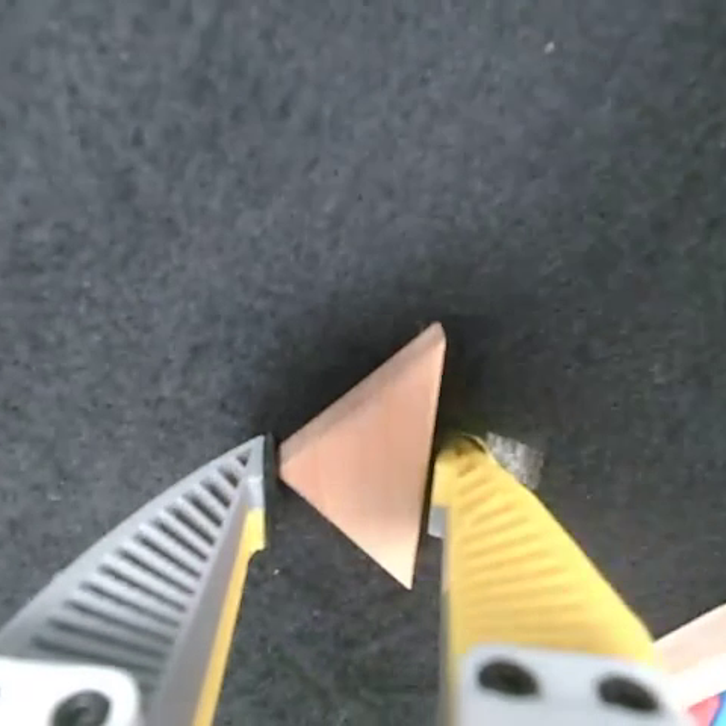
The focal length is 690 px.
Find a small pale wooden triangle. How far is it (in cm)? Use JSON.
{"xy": [381, 410], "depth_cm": 10.3}
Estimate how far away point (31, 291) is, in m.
0.097
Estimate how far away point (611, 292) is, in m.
0.096
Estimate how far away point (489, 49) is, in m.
0.082
